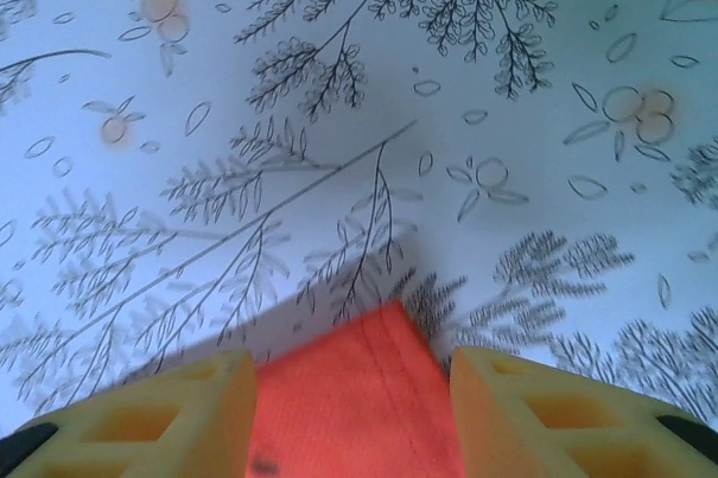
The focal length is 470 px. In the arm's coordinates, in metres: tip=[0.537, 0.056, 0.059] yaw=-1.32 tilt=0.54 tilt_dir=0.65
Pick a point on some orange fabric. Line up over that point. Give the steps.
Orange fabric: at (353, 406)
Spot straight below the gripper: (380, 329)
Offset right in the image ≈ -0.009 m
Offset up in the image ≈ -0.022 m
Image right, in the arm's axes = (cos(yaw), sin(yaw)) = (cos(-1.32), sin(-1.32)) = (0.248, -0.969)
Image up, in the arm's axes = (-sin(yaw), cos(yaw)) = (0.969, 0.248)
Move = offset right · image right + offset up · image up = -0.009 · (0.248, -0.969) + (-0.022) · (0.969, 0.248) = (-0.024, 0.003) m
New position = tip + move = (0.537, 0.056) + (-0.024, 0.003) = (0.513, 0.059) m
Distance to move = √((-0.024)² + 0.003²) = 0.024 m
Lined up before moving (within 0.02 m)? 0.024 ≥ 0.02, so no
